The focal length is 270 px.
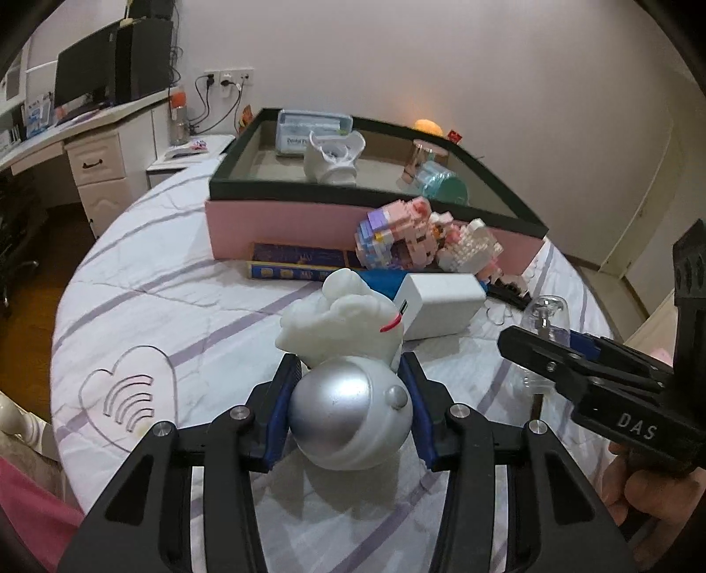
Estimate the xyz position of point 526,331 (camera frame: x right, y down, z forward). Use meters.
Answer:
(0.097, 0.022, 0.122)

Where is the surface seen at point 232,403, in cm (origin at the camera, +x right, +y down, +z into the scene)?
(-5.4, 5.3, 11.1)

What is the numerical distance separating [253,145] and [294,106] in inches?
41.57

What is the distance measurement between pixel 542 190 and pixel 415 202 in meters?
1.956

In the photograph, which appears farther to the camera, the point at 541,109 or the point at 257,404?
the point at 541,109

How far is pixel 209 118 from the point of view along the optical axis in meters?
0.998

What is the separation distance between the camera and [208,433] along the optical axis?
0.062 metres

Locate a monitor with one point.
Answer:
(84, 83)

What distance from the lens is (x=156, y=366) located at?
0.364 ft

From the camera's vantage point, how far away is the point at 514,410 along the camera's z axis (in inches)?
5.30

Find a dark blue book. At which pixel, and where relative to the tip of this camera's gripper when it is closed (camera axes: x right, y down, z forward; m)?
(299,265), offset (-0.029, -0.051, 0.037)

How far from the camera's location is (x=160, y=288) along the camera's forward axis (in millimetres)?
143

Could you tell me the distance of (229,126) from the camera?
105.7 cm

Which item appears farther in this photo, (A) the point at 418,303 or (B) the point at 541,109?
(B) the point at 541,109

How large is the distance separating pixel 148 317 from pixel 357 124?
33.6 cm

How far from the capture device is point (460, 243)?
0.554 feet

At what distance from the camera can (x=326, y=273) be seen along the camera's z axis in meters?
0.173

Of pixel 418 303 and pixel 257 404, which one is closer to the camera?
pixel 257 404

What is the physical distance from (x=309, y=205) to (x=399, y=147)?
266mm
